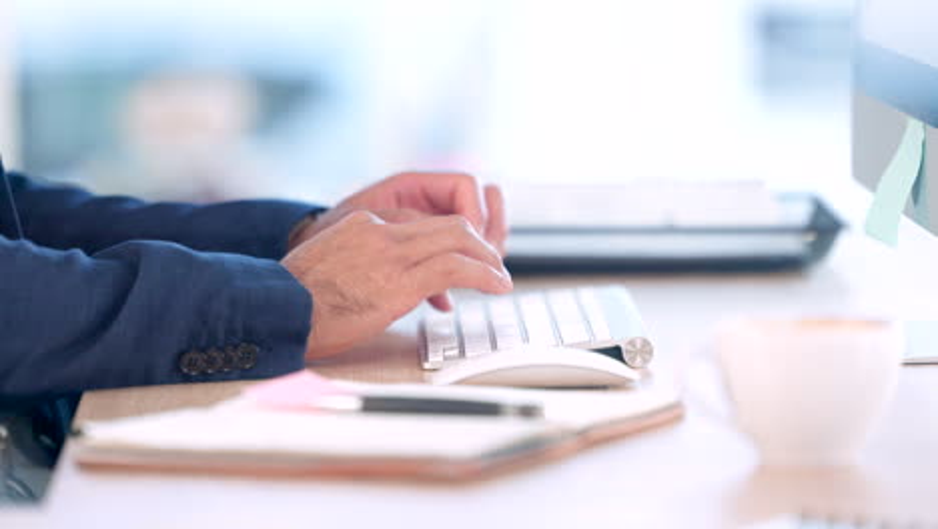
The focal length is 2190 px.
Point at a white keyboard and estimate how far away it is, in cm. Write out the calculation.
Location: (538, 325)
Edge pixels: (423, 331), (640, 321)
Apparent span = √((640 - 423)² + (331 - 321)²) = 217 px
Actual span ≈ 12.9 cm
Distance = focal length · actual span / apparent span = 2190 · 12.9 / 217 = 130.2 cm
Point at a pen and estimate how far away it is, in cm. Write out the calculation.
Location: (427, 405)
Edge pixels: (313, 403), (542, 409)
Apparent span = √((542 - 313)² + (409 - 403)²) = 229 px
Actual span ≈ 11.0 cm
Distance = focal length · actual span / apparent span = 2190 · 11.0 / 229 = 105.2 cm
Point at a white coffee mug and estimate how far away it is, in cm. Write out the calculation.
Location: (810, 383)
Edge pixels: (728, 387), (896, 379)
Apparent span = √((896 - 728)² + (387 - 379)²) = 168 px
Actual span ≈ 7.8 cm
Distance = focal length · actual span / apparent span = 2190 · 7.8 / 168 = 101.7 cm
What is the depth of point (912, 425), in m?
1.121
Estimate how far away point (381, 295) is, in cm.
125.8
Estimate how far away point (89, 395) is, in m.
1.192
